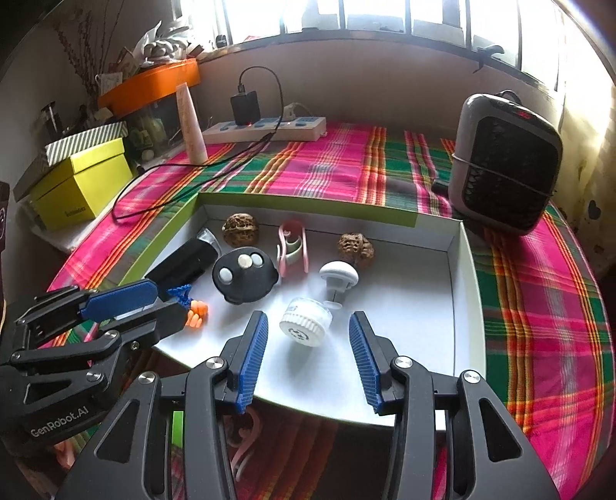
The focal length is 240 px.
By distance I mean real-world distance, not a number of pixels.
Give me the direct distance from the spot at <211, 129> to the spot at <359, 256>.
About 45.1 cm apart.
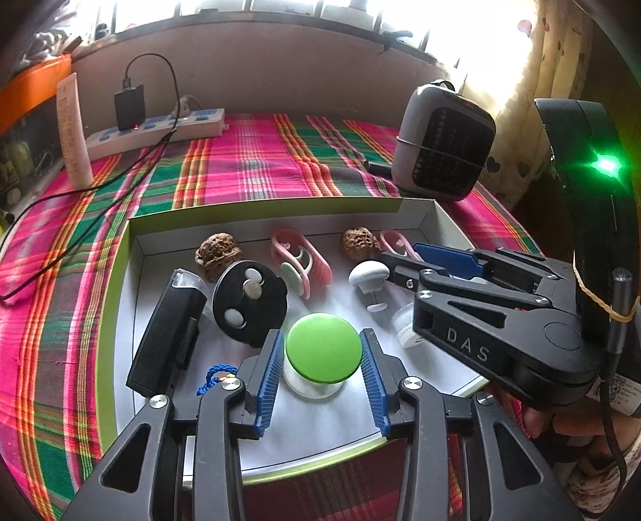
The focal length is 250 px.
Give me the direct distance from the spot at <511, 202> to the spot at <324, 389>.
About 92.1 cm apart.
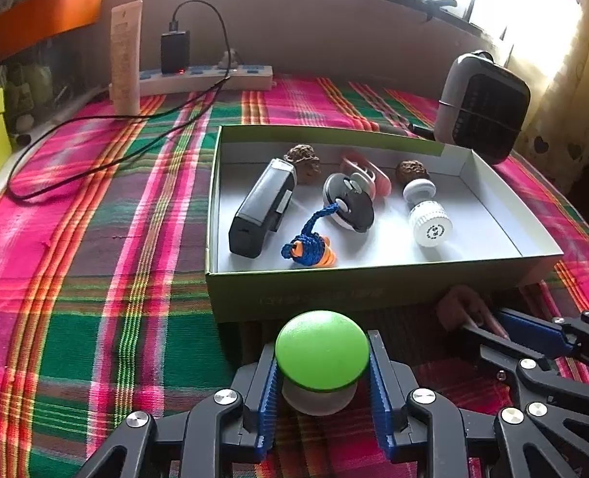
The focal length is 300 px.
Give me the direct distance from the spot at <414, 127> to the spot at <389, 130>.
About 5.3 cm apart.
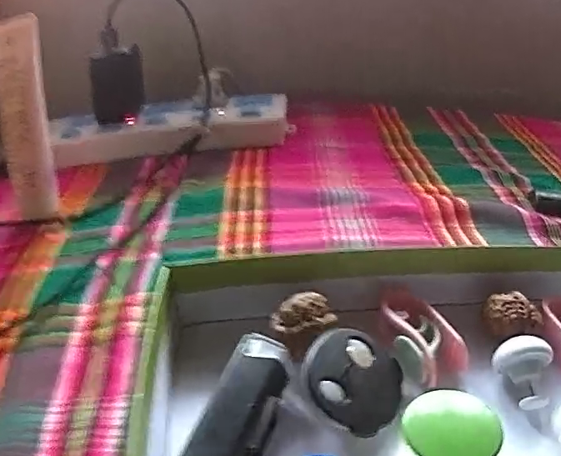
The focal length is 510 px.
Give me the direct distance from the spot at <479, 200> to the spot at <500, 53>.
About 31.8 cm apart.
